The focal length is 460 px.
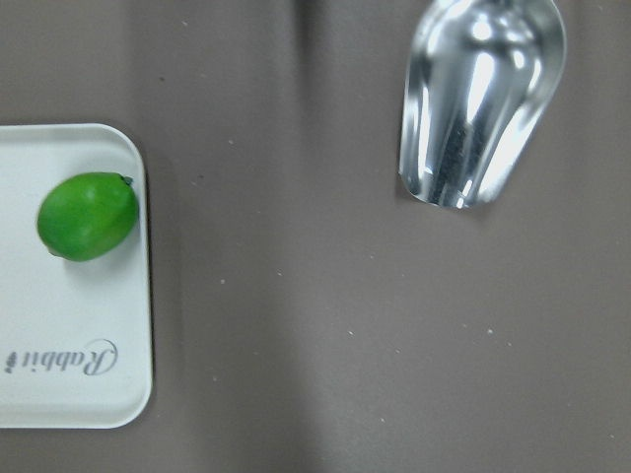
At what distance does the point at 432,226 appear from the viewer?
0.338 metres

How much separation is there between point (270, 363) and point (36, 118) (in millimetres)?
253

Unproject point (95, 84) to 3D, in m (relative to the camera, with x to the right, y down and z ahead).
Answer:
(-0.164, -0.112, 0.337)

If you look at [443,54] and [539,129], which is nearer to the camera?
[443,54]

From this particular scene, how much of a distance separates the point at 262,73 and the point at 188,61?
2.17 inches

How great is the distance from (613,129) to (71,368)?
44.1 centimetres

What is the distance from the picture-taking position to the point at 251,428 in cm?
34.7

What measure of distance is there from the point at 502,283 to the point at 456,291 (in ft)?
0.111

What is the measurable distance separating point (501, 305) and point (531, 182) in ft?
0.307

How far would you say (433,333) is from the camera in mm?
341

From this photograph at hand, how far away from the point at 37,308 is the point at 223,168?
6.94 inches

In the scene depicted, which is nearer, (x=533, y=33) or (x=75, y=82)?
(x=533, y=33)

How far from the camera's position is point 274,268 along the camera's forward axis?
1.119ft

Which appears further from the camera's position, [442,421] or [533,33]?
[442,421]

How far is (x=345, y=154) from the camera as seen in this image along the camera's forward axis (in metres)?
0.336

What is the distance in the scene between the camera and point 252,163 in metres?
0.338

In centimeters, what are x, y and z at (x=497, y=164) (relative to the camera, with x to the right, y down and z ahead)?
(12.5, -4.9, 31.5)

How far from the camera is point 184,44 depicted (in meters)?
0.334

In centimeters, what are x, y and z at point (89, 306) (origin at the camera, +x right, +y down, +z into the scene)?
(-17.1, 5.4, 34.3)

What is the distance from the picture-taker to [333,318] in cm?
34.2

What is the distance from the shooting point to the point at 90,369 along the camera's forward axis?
1.132 feet
